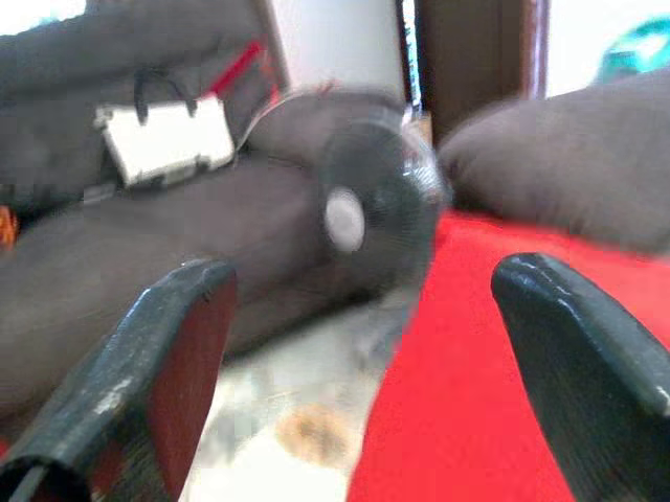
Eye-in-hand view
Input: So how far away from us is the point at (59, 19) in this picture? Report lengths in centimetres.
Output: 116.9 cm
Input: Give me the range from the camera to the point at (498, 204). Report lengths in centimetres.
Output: 52.0 cm
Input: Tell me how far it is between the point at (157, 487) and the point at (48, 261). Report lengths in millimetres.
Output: 924 mm
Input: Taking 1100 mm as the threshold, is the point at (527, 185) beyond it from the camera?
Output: no
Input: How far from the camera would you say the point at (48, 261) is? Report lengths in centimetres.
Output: 82.3 cm
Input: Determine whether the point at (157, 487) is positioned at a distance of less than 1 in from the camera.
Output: no
